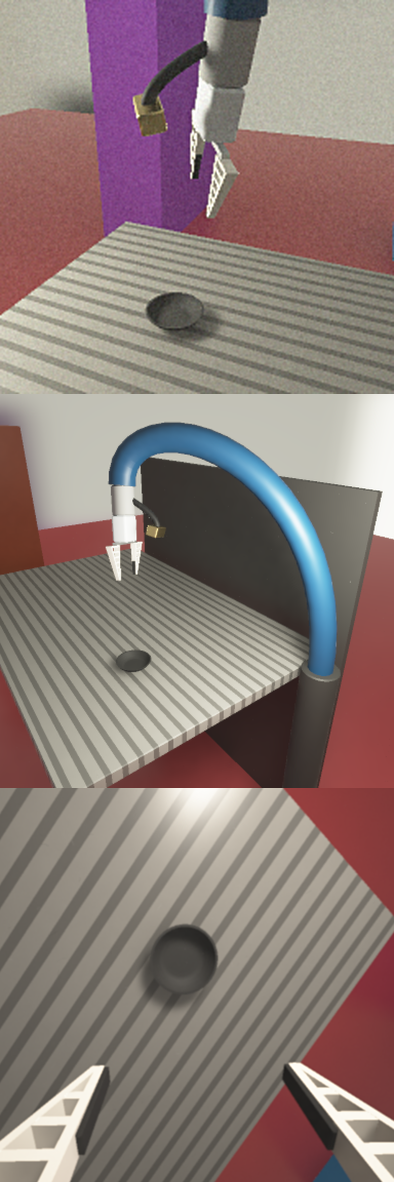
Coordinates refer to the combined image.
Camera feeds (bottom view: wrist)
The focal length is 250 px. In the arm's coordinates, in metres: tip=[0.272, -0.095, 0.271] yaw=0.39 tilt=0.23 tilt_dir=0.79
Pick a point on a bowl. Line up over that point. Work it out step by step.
Bowl: pixel (184, 959)
Going straight down, the gripper lands at: (144, 981)
Error right in the picture ~ 0.051 m
Error up in the picture ~ 0.027 m
Picture right, in the arm's axes = (cos(yaw), sin(yaw)) = (cos(0.39), sin(0.39)) = (0.925, 0.380)
Picture up, in the arm's axes = (-sin(yaw), cos(yaw)) = (-0.380, 0.925)
Move = error right * picture right + error up * picture up = 0.051 * (0.925, 0.380) + 0.027 * (-0.380, 0.925) = (0.037, 0.044) m
New position = tip + move = (0.272, -0.095) + (0.037, 0.044) = (0.309, -0.051) m
Length of the move = sqrt(0.037**2 + 0.044**2) = 0.057 m
Lined up to begin with (within 0.02 m)? 0.057 >= 0.02, so no
